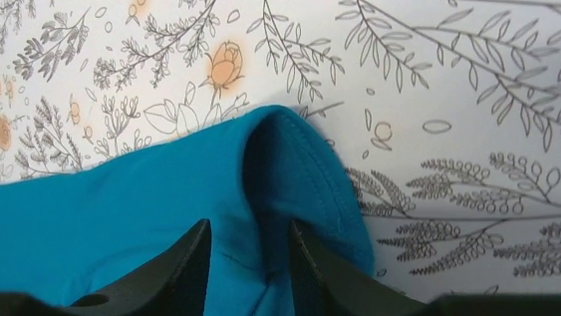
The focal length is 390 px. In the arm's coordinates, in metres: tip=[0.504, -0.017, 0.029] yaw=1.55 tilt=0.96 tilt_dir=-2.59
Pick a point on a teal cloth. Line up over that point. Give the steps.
Teal cloth: pixel (54, 237)
Going straight down, the gripper lands at: (256, 225)
Gap right in the image ≈ -0.186 m
Gap up in the image ≈ -0.038 m
Image right, in the arm's axes = (cos(yaw), sin(yaw)) = (cos(1.55), sin(1.55)) = (0.021, 1.000)
Image up, in the arm's axes = (-sin(yaw), cos(yaw)) = (-1.000, 0.021)
Move = gap right * image right + gap up * image up = -0.186 * (0.021, 1.000) + (-0.038) * (-1.000, 0.021) = (0.034, -0.187) m
New position = tip + move = (0.504, -0.017) + (0.034, -0.187) = (0.538, -0.204) m
Distance to move = sqrt(0.034^2 + (-0.187)^2) = 0.190 m
Lined up to begin with (within 0.02 m)? 0.190 >= 0.02, so no
